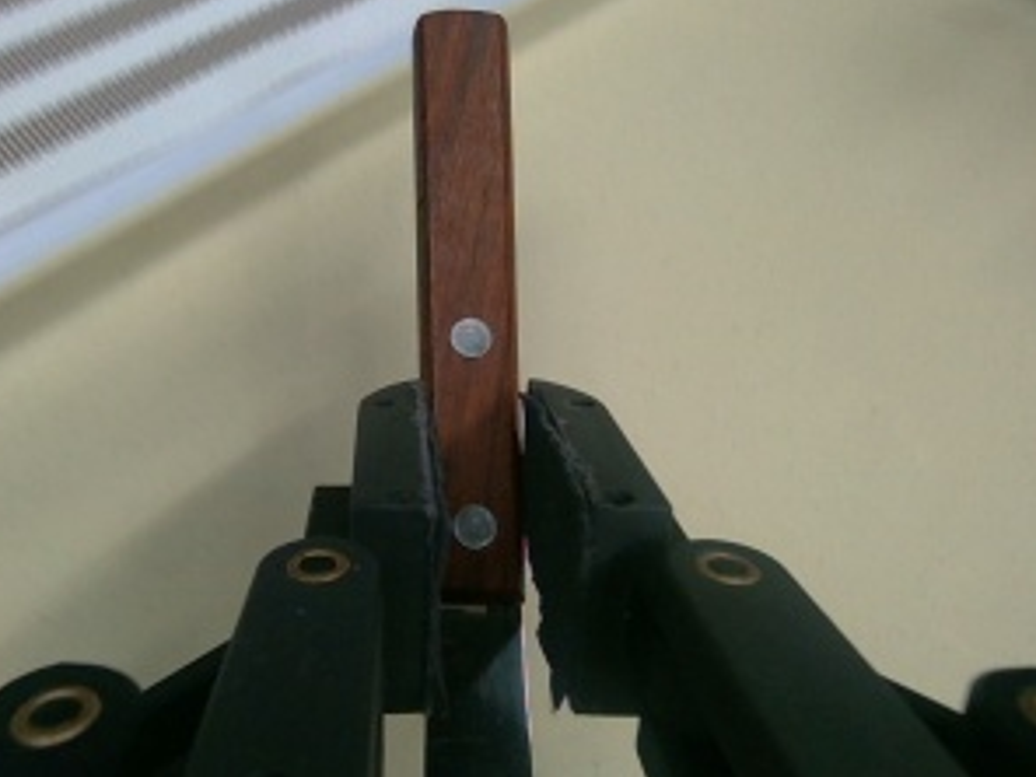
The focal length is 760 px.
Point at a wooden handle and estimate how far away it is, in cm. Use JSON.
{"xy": [463, 127], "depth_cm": 10.1}
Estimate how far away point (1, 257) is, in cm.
15.9
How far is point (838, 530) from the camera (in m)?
0.159
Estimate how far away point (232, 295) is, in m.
0.161
